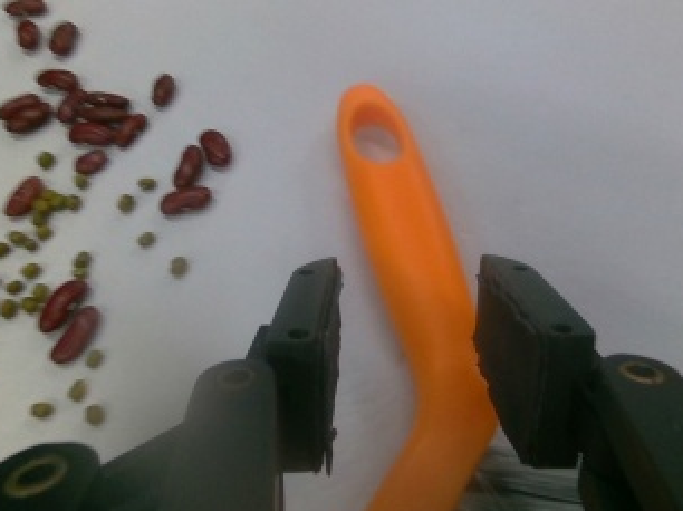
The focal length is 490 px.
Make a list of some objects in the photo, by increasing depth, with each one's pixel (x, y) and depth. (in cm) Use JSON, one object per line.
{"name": "red kidney bean", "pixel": [85, 322], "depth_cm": 13.8}
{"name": "red kidney bean", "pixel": [63, 300], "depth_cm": 13.9}
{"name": "red kidney bean", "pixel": [184, 199], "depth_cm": 15.3}
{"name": "red kidney bean", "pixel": [23, 197], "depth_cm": 15.6}
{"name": "red kidney bean", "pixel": [190, 166], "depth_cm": 15.9}
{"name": "red kidney bean", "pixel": [217, 150], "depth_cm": 16.2}
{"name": "red kidney bean", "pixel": [90, 164], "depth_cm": 16.3}
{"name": "red kidney bean", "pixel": [81, 132], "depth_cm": 16.7}
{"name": "red kidney bean", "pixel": [135, 126], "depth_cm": 16.9}
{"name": "red kidney bean", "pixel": [92, 114], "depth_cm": 17.0}
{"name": "red kidney bean", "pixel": [94, 99], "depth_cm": 17.3}
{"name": "red kidney bean", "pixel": [164, 92], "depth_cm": 17.5}
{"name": "red kidney bean", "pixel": [65, 81], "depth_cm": 17.8}
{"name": "red kidney bean", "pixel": [63, 39], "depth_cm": 18.8}
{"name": "red kidney bean", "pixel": [27, 34], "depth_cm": 19.1}

